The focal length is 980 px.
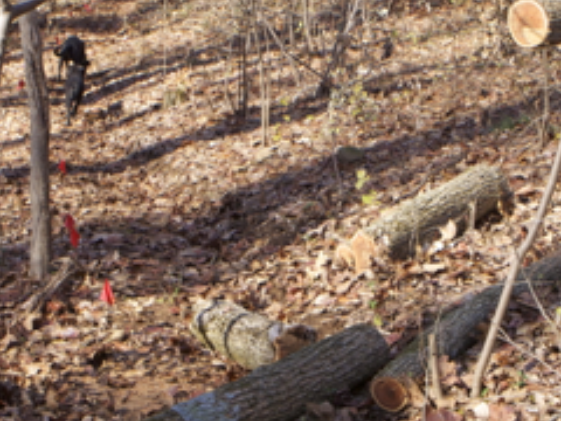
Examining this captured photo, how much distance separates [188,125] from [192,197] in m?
2.75

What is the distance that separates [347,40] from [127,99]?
163 inches

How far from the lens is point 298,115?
11040 millimetres

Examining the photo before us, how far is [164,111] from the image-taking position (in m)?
12.5

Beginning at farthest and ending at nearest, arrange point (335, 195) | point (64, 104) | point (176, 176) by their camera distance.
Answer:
1. point (64, 104)
2. point (176, 176)
3. point (335, 195)

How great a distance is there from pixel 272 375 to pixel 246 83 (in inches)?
267

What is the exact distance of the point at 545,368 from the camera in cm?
465

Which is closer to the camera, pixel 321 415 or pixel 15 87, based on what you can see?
pixel 321 415

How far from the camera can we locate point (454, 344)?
5.03m

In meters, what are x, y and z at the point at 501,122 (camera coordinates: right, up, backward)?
(2.11, 0.84, -9.23)

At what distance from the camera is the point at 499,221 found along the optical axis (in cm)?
697

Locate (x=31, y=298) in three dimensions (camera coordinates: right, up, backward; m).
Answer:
(-1.65, -0.59, -6.66)

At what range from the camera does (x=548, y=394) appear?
4.46 meters

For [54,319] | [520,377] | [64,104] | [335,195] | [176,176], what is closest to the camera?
[520,377]

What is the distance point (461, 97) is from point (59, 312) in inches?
215

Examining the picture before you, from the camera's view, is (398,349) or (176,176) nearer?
(398,349)

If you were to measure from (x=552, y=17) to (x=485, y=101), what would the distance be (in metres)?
2.96

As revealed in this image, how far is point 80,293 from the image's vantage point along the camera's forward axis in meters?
6.89

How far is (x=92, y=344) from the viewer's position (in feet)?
20.0

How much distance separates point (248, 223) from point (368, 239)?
71.4 inches

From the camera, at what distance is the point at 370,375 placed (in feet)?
16.8

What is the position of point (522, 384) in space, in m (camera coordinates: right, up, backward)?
(1.17, -0.84, -4.61)

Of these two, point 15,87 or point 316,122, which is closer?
point 316,122
